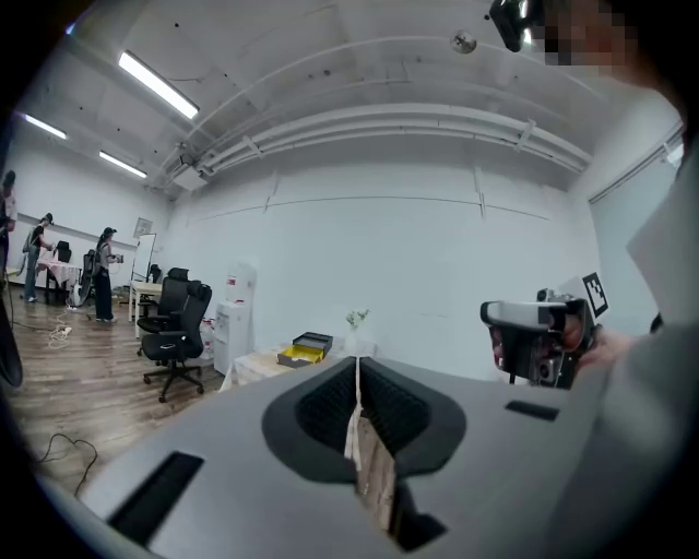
Input: For this image, is point column 413, row 270 less than 2 m away from the camera? Format: JSON
Output: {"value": true}
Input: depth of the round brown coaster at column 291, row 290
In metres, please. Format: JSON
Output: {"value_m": null}
Input: From where the camera is, is the box at column 308, row 351 the more distant one compared to point column 214, row 176? Format: JSON
Output: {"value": false}
